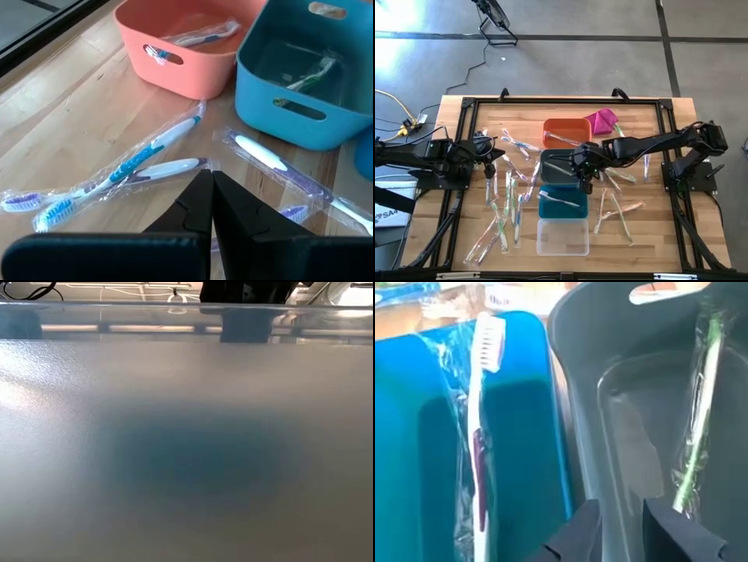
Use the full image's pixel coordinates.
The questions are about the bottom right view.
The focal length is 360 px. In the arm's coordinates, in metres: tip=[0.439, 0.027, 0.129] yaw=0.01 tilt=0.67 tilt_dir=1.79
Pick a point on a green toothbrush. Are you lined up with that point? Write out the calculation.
Green toothbrush: at (698, 404)
Spot straight below the gripper: (643, 535)
Error right in the picture: about 0.037 m
Error up in the picture: about 0.077 m
Picture right, in the arm's axes = (cos(yaw), sin(yaw)) = (cos(0.01), sin(0.01)) = (1.000, 0.010)
Picture up, in the arm's axes = (-sin(yaw), cos(yaw)) = (-0.010, 1.000)
Move = error right * picture right + error up * picture up = 0.037 * (1.000, 0.010) + 0.077 * (-0.010, 1.000) = (0.036, 0.077) m
New position = tip + move = (0.439, 0.027) + (0.036, 0.077) = (0.475, 0.104) m
Distance to move = sqrt(0.036^2 + 0.077^2) = 0.085 m
Lined up (within 0.02 m)? 0.085 >= 0.02, so no
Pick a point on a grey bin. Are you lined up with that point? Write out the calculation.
Grey bin: at (732, 439)
Spot straight below the gripper: (643, 535)
Error right in the picture: about 0.060 m
Error up in the picture: about 0.060 m
Picture right, in the arm's axes = (cos(yaw), sin(yaw)) = (cos(0.01), sin(0.01)) = (1.000, 0.010)
Picture up, in the arm's axes = (-sin(yaw), cos(yaw)) = (-0.010, 1.000)
Move = error right * picture right + error up * picture up = 0.060 * (1.000, 0.010) + 0.060 * (-0.010, 1.000) = (0.059, 0.061) m
New position = tip + move = (0.439, 0.027) + (0.059, 0.061) = (0.498, 0.088) m
Distance to move = sqrt(0.059^2 + 0.061^2) = 0.085 m
Lined up (within 0.02 m)? 0.085 >= 0.02, so no
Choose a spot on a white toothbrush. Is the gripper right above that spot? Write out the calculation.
White toothbrush: at (475, 411)
Spot straight below the gripper: (643, 535)
Error right in the picture: about -0.091 m
Error up in the picture: about 0.068 m
Picture right, in the arm's axes = (cos(yaw), sin(yaw)) = (cos(0.01), sin(0.01)) = (1.000, 0.010)
Picture up, in the arm's axes = (-sin(yaw), cos(yaw)) = (-0.010, 1.000)
Move = error right * picture right + error up * picture up = -0.091 * (1.000, 0.010) + 0.068 * (-0.010, 1.000) = (-0.092, 0.067) m
New position = tip + move = (0.439, 0.027) + (-0.092, 0.067) = (0.347, 0.094) m
Distance to move = sqrt((-0.092)^2 + 0.067^2) = 0.114 m
Lined up (within 0.02 m)? 0.114 >= 0.02, so no
